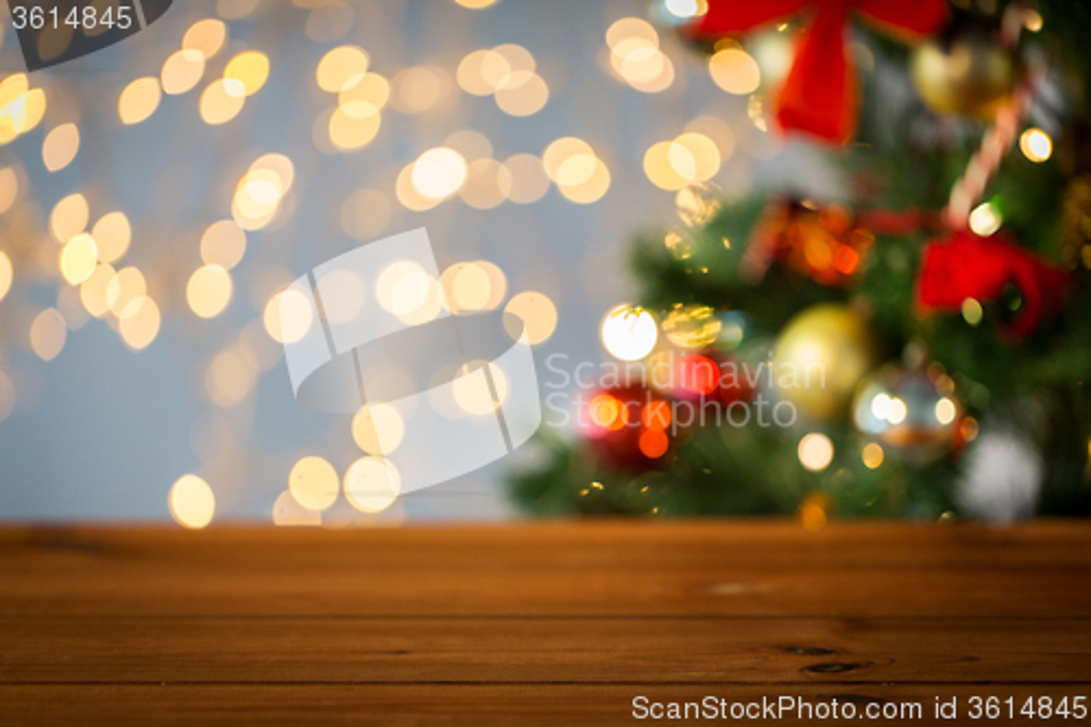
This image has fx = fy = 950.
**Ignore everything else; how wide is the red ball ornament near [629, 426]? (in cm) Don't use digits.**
six centimetres

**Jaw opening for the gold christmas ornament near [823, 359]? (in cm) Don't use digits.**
six centimetres

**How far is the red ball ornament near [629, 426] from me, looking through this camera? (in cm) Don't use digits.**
sixty centimetres

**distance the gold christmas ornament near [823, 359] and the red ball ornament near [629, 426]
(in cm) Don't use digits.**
fourteen centimetres

